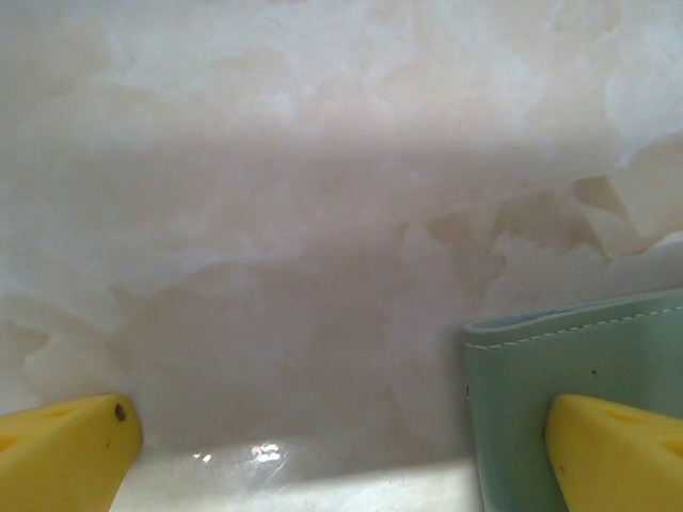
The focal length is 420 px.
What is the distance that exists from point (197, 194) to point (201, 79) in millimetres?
24

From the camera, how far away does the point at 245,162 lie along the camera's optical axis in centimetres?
8.9

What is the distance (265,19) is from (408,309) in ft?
0.228

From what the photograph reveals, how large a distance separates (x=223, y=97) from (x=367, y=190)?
36 mm

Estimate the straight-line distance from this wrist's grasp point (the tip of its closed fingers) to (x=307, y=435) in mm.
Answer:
11

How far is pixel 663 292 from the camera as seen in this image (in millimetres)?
95

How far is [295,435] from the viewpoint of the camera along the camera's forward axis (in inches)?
3.84

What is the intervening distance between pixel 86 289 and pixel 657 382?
0.127 metres

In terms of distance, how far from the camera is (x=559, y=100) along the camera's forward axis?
95mm

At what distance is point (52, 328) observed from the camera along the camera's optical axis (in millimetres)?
89

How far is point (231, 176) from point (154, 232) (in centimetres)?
2.0

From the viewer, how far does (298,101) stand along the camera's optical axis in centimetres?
8.9

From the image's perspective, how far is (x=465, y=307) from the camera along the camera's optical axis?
98 mm

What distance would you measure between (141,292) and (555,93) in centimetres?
10.2

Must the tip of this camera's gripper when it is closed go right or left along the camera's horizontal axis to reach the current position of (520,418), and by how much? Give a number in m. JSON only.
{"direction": "right", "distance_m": 0.040}

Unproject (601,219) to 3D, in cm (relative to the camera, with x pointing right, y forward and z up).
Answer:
(6.4, 9.9, 1.0)

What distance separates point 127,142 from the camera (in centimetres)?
8.6

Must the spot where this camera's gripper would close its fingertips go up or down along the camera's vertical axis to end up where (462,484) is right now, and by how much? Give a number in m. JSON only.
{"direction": "down", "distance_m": 0.022}

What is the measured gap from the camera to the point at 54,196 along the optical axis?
86mm

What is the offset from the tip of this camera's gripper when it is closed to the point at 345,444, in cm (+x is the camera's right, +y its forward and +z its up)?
(0.2, 0.5, -1.0)

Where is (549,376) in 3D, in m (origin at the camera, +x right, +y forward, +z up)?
(0.046, 0.090, -0.025)

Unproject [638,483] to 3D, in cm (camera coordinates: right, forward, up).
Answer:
(4.9, 6.7, -3.6)
